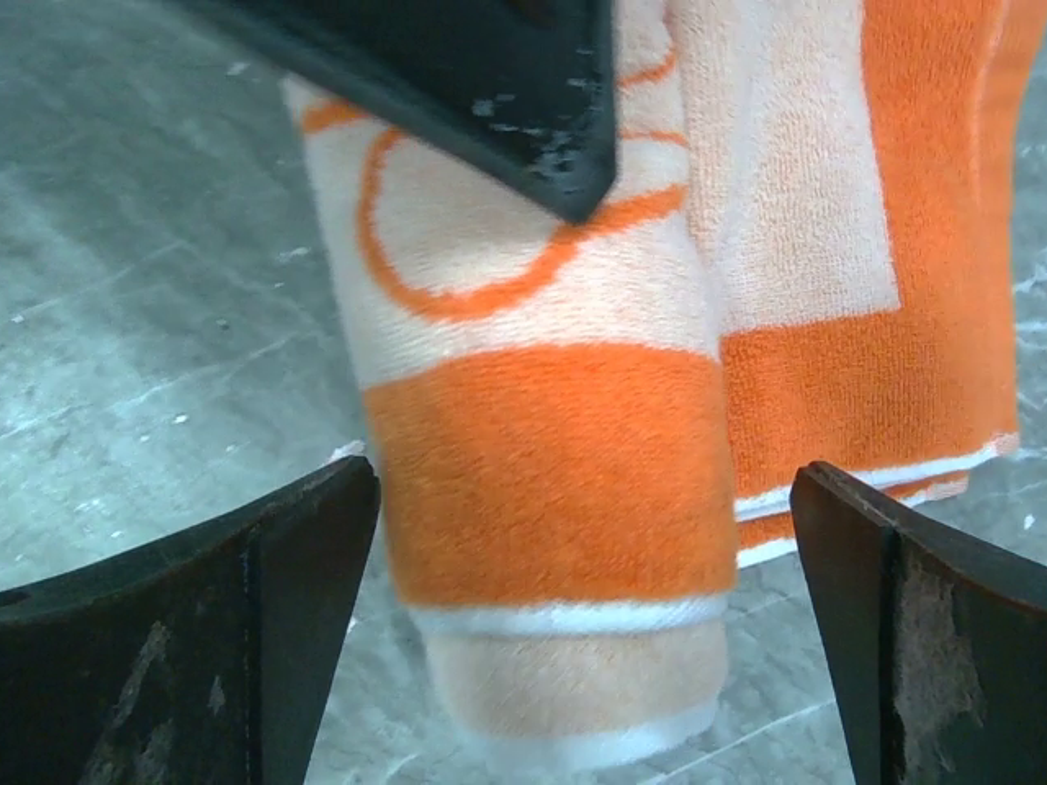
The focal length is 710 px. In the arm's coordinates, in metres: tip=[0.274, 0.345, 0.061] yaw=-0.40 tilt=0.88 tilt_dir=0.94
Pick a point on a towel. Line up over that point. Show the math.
Towel: at (619, 363)
Spot straight below the gripper: (582, 478)
Offset right in the picture ≈ 0.003 m
Offset up in the picture ≈ 0.024 m
Picture right, in the arm's axes = (cos(yaw), sin(yaw)) = (cos(-0.40), sin(-0.40)) = (0.921, -0.389)
Picture up, in the arm's axes = (-sin(yaw), cos(yaw)) = (0.389, 0.921)
Move = offset right × picture right + offset up × picture up = 0.003 × (0.921, -0.389) + 0.024 × (0.389, 0.921) = (0.012, 0.021) m
Target = tip + move = (0.274, 0.345) + (0.012, 0.021) = (0.286, 0.366) m
Length of the move = √(0.012² + 0.021²) = 0.024 m
Lined up before moving (within 0.02 m)? 0.024 ≥ 0.02, so no
